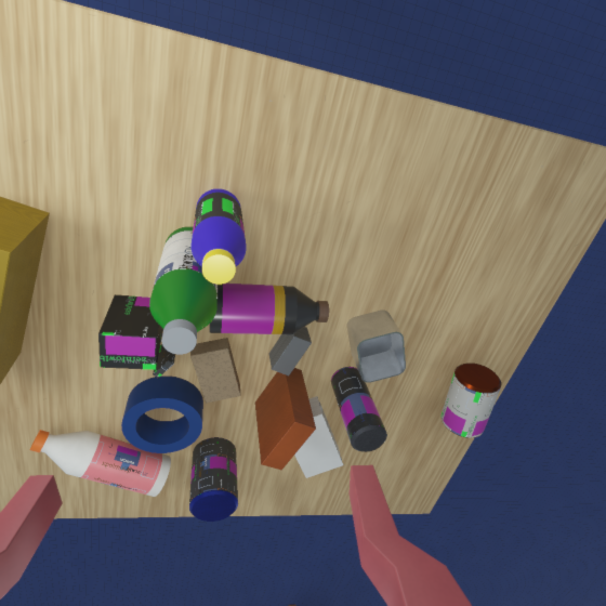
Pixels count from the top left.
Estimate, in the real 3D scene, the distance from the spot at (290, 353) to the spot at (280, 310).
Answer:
4 in
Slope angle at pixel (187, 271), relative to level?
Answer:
90°
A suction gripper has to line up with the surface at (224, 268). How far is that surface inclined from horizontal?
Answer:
0°
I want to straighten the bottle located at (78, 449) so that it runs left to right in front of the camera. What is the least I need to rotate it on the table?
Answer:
36°
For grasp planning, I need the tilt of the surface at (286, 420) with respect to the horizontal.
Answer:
90°
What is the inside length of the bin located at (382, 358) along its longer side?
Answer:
3 in
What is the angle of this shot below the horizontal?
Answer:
57°
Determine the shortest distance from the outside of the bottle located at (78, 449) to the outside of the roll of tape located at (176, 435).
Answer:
1 in
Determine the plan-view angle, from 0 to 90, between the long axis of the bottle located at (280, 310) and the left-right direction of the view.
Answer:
8°
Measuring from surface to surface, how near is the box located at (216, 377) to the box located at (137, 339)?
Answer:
2 in
